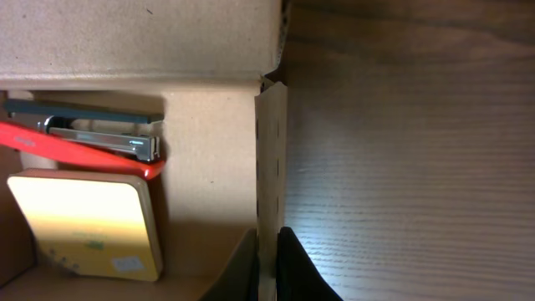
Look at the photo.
- up-down alignment to the stapler at (47, 116), tool frame (cm): 2.6 up
- tool tip to the stapler at (47, 116) along axis (cm): 7.0
- sideways alignment to the stapler at (47, 116) (cm): 12.1 left
